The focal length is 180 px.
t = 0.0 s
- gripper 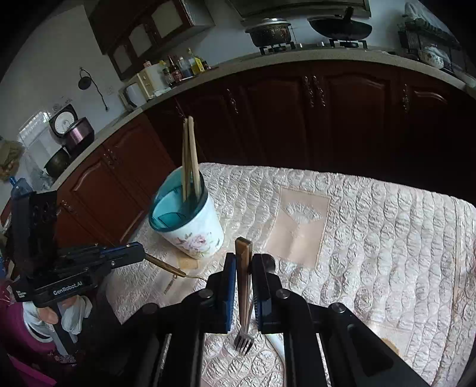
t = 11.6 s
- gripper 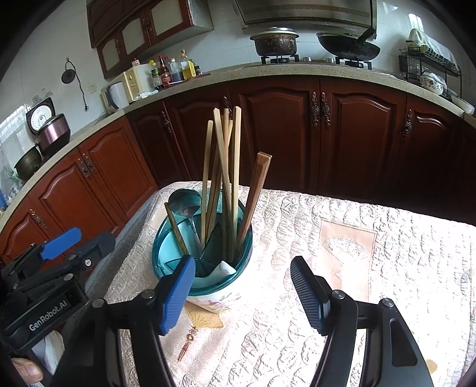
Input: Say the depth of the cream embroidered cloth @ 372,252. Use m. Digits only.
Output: 0.235
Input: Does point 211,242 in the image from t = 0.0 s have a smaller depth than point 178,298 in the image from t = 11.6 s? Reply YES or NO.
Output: NO
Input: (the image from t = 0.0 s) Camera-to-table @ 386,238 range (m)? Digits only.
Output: 0.234
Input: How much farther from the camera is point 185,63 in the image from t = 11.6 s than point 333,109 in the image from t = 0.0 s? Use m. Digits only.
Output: 0.256
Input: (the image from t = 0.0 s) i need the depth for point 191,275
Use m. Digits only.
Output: 0.325
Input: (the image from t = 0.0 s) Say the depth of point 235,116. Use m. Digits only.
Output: 0.905
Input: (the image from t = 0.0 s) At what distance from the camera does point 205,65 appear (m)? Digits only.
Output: 1.034
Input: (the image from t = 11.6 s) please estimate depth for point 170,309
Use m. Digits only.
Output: 0.071
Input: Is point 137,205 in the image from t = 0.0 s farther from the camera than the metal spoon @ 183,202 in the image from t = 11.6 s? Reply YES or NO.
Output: YES
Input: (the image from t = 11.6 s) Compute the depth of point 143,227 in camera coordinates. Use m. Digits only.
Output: 0.369
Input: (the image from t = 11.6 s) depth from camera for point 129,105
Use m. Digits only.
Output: 0.877
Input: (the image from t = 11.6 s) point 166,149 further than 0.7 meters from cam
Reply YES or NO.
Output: YES
